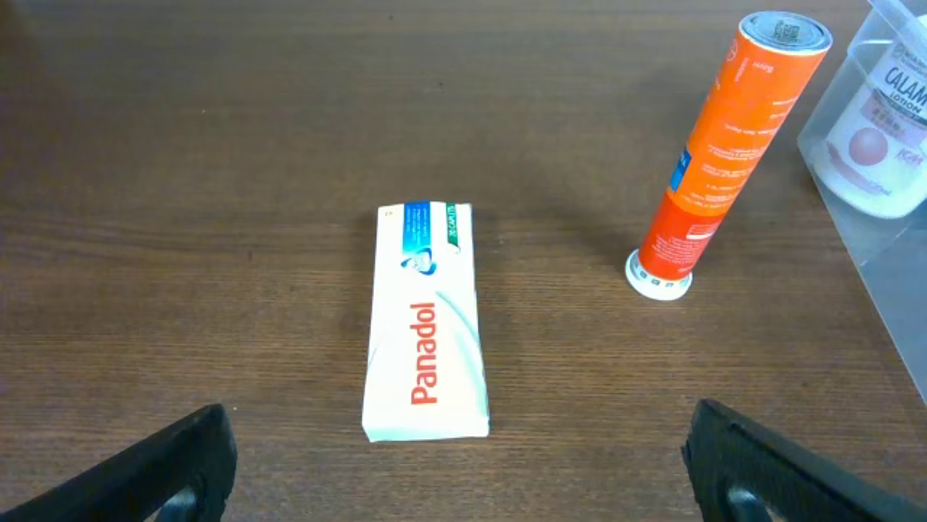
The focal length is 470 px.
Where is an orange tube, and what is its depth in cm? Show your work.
Location: (717, 145)
Endpoints: (690, 134), (752, 171)
Apparent size = sqrt((752 - 690)^2 + (171 - 134)^2) = 72 px
Actual size: about 2.8 cm
Depth = focal length * actual size / apparent size = 470 * 2.8 / 72 = 18.3 cm
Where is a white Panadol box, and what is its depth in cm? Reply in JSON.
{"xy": [425, 324], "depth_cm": 21.2}
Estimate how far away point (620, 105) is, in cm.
36.2
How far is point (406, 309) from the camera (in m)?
0.216
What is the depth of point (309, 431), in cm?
21.1
